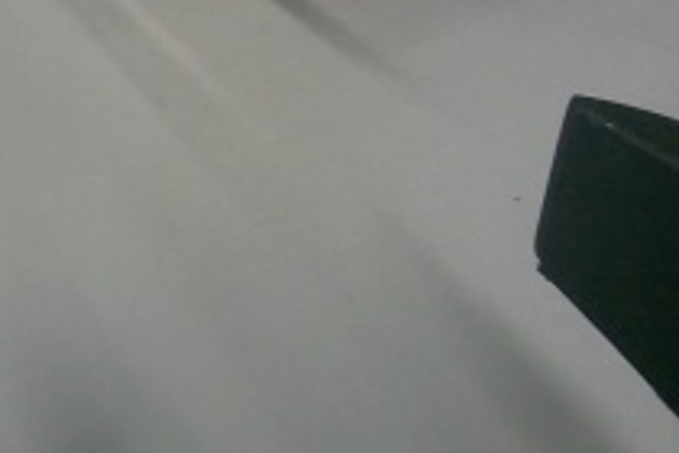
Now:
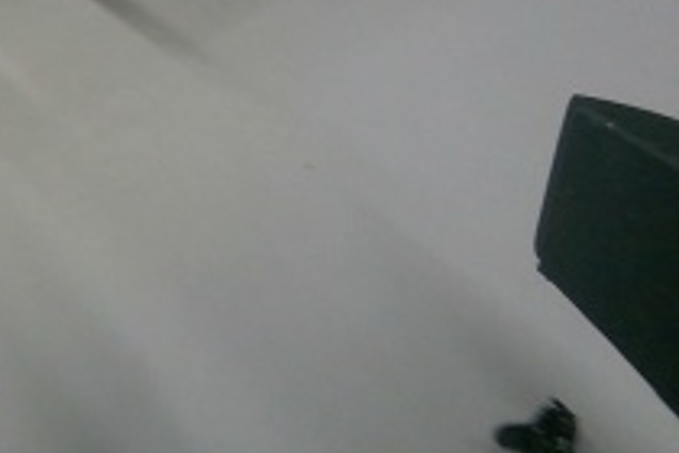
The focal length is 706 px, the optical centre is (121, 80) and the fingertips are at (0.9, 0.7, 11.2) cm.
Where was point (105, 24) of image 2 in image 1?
[283, 24]
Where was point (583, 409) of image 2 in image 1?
out of view
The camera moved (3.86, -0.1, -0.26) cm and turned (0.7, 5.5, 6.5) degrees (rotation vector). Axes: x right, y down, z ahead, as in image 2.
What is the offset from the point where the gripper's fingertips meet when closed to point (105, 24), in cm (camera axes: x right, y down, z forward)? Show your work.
Match in image 1: (283, 24)
Lens distortion: small
With the camera's turn undone = (283, 24) rotated by (-0.7, -5.5, -6.5) degrees = (206, 20)
Parallax in x = 206 − 105 = 101 px
Pixels from centre = 206 − 121 = 85 px
Depth = (focal length × move right − pixels from centre × move ahead) ÷ parallax = (706 × 3.86 − 85 × (-0.26)) ÷ 101 = (2725.16 − (-22.1)) ÷ 101 = 2747.26 ÷ 101 = 27.2 cm
Right of the camera = (x − centre x) × depth ÷ focal length = (105 − 121) × 27.2 ÷ 706 = -0.6 cm
Down from the camera = (y − centre y) × depth ÷ focal length = (24 − 80) × 27.2 ÷ 706 = -2.2 cm
Offset = (right, down, depth) − fingertips = (-0.6, -2.2, 27.2) − (0.9, 0.7, 11.2) = (-1.5, -2.9, 16.0) cm
Between the fingers? no
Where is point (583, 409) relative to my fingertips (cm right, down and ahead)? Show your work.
Match in image 1: out of view, so can't triangulate
Depth ≈ 15.2 cm
Right of the camera ≈ 10.1 cm
Down from the camera ≈ 7.2 cm
Offset = (right, down, depth) − fingertips = (10.1, 7.2, 15.2) − (0.9, 0.7, 11.2) = (9.2, 6.5, 4.0) cm
Between the fingers? no
